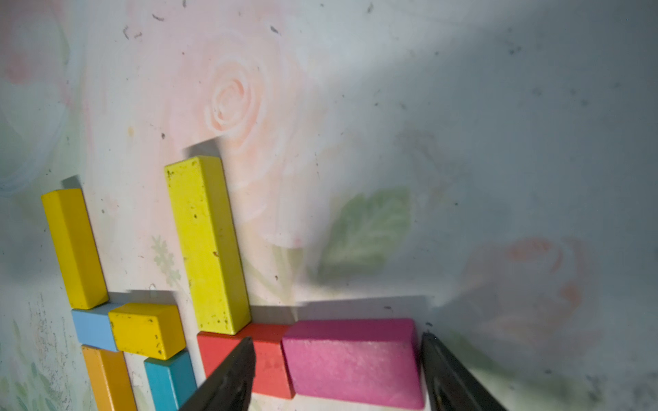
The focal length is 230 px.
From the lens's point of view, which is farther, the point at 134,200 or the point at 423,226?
the point at 134,200

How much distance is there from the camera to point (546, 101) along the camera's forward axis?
0.238 feet

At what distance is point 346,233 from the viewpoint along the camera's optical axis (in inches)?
4.15

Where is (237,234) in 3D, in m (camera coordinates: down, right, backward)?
(0.013, -0.052, -0.131)

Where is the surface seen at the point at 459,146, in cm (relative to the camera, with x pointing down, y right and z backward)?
(-2.1, 4.7, -8.3)

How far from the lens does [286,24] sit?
0.335ft

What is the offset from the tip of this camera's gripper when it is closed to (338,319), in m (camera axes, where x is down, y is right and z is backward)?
(-0.001, 0.004, -0.018)

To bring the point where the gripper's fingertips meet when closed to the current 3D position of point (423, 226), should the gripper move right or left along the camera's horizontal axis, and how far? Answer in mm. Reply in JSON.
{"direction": "right", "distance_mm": 37}

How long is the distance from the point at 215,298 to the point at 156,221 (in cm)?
7.6

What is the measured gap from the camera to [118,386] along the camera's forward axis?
0.648ft

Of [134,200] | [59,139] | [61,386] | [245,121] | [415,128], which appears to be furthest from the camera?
[61,386]

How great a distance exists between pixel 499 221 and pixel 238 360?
102 millimetres

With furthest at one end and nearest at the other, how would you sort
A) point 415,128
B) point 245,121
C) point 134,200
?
point 134,200 > point 245,121 > point 415,128

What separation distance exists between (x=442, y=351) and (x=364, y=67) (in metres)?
0.10

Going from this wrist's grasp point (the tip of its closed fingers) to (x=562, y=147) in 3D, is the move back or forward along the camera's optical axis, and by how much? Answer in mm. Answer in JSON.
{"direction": "back", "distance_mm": 23}

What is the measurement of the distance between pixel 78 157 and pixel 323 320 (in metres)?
0.23

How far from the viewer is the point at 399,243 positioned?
0.10 metres

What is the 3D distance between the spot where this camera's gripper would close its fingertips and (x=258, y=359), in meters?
0.05

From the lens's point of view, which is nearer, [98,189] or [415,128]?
[415,128]

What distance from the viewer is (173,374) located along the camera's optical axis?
6.13 inches

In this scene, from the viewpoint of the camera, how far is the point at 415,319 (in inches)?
3.89

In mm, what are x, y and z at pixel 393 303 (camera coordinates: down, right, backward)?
(38, 28, -102)

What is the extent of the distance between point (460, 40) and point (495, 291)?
8.4 centimetres

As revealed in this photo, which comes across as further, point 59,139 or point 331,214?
point 59,139

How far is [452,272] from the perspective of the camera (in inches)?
3.56

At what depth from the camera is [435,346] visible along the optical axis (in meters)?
0.08

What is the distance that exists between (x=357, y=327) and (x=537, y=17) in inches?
4.74
